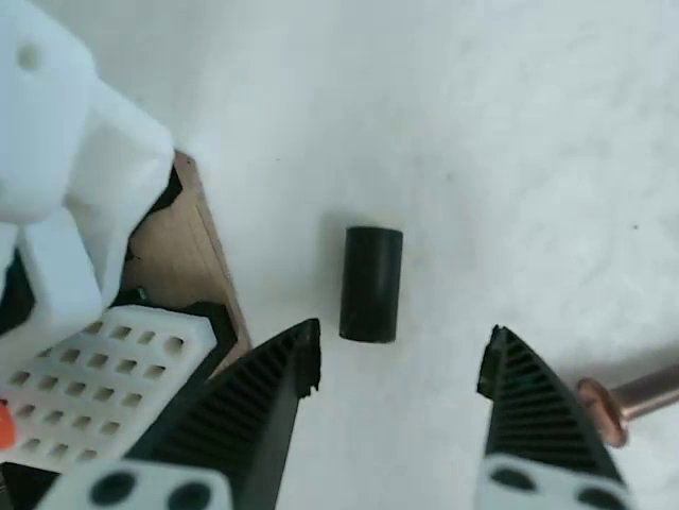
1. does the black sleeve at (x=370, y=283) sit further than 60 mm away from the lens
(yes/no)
Yes
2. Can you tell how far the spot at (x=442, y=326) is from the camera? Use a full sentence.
Judging by eye, the spot at (x=442, y=326) is 157 mm from the camera.
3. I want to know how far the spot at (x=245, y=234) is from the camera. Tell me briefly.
The spot at (x=245, y=234) sits 160 mm from the camera.
